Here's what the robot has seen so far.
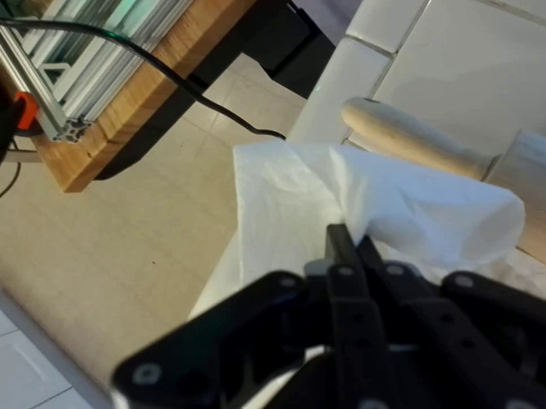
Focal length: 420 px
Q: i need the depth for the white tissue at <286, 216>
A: That's 17.8 centimetres.
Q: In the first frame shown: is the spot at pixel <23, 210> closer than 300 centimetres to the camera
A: yes
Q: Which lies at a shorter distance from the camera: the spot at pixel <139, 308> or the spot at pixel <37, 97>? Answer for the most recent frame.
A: Looks like the spot at pixel <37, 97>.
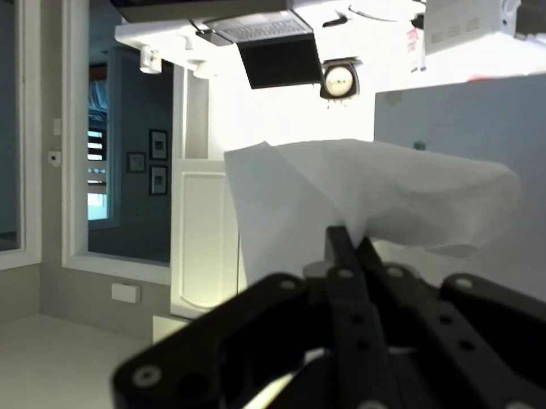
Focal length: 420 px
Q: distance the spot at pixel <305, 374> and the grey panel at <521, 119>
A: Estimated: 24.8 centimetres.
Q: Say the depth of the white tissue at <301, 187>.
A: Its depth is about 17.5 centimetres.
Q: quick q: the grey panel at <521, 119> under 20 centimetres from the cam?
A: no
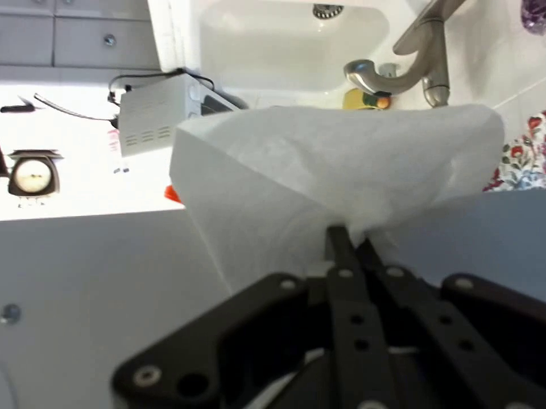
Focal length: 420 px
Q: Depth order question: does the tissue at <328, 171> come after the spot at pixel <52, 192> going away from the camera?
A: no
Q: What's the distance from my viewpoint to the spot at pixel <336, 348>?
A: The camera is 8.7 centimetres from the spot at pixel <336, 348>.
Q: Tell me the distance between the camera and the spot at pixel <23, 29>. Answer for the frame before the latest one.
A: The depth is 315.3 centimetres.
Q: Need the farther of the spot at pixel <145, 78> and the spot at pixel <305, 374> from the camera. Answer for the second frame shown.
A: That would be the spot at pixel <145, 78>.
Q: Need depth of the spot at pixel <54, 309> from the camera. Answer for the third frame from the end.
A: The depth is 172.2 centimetres.
